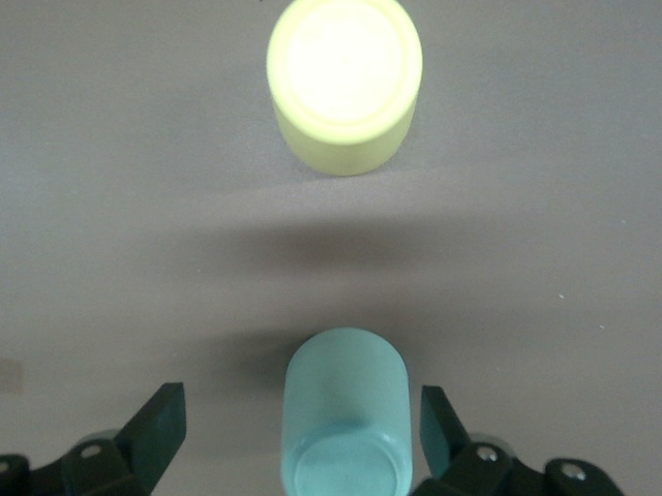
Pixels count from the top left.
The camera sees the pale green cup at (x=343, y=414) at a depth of 0.17 m.
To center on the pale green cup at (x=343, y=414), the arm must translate right.
